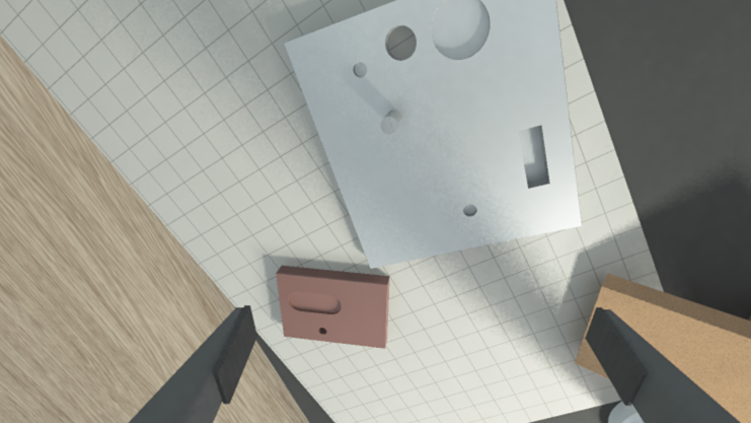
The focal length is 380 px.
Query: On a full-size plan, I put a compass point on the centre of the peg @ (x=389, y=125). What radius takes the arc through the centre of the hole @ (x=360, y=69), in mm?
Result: 43
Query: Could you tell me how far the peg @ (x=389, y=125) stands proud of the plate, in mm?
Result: 29
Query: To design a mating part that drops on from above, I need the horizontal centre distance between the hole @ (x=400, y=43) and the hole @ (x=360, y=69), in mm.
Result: 35
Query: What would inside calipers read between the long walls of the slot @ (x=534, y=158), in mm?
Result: 17
